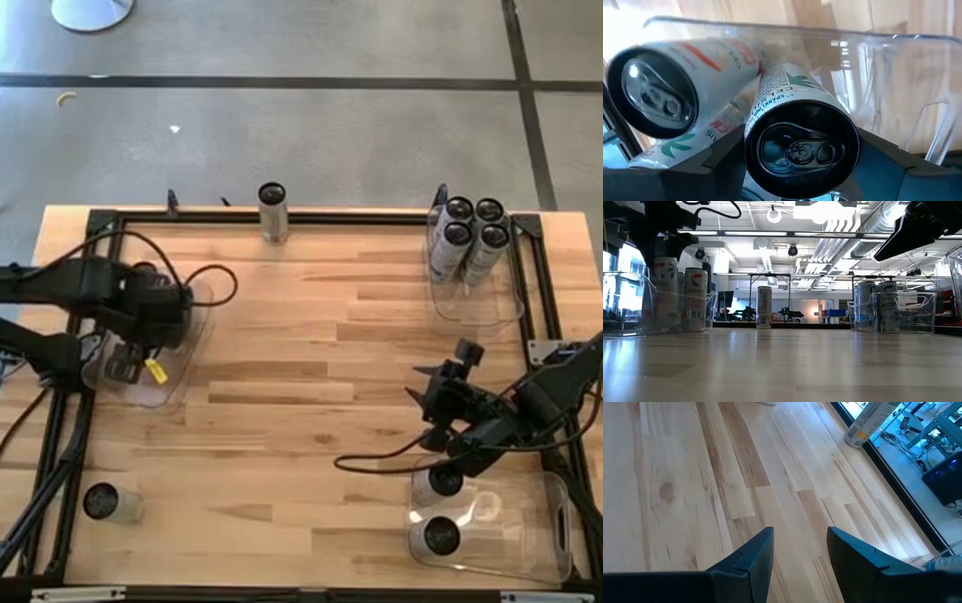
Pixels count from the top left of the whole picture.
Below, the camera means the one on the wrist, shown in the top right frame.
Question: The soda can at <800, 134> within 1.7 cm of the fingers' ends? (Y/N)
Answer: N.

